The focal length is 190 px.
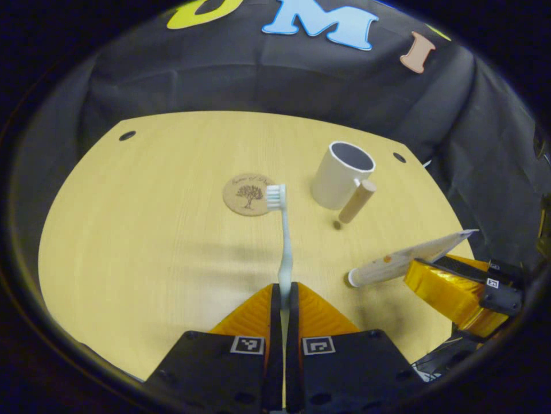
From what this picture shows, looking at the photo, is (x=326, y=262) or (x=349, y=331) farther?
(x=326, y=262)

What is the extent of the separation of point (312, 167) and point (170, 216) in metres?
0.301

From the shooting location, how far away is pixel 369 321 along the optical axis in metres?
0.191

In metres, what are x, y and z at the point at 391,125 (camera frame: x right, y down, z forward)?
(0.491, -0.407, 0.599)

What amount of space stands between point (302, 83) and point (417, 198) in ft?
1.875

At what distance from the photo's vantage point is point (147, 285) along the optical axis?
17.8 centimetres

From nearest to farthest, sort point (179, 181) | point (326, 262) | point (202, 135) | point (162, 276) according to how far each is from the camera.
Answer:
point (162, 276)
point (326, 262)
point (179, 181)
point (202, 135)

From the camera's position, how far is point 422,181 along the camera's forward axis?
1.573 feet

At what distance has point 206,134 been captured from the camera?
1.366 ft

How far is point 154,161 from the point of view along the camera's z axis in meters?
0.333

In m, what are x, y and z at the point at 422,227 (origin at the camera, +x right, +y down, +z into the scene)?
(0.355, 0.054, 0.337)

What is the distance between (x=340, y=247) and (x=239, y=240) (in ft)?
0.509

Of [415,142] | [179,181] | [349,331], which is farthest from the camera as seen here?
[415,142]

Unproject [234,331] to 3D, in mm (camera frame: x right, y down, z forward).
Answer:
(-23, 73, 73)

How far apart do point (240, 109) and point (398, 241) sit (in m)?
0.695

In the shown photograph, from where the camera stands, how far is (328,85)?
50.5 centimetres

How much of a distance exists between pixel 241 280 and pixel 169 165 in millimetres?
296

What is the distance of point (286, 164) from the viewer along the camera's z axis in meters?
0.377

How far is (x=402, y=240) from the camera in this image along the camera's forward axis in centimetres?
30.1

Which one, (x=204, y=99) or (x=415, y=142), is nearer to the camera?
(x=204, y=99)

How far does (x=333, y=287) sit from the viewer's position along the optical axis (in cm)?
22.4

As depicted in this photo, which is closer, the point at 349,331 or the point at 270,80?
the point at 349,331

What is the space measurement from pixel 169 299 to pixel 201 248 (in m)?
0.093
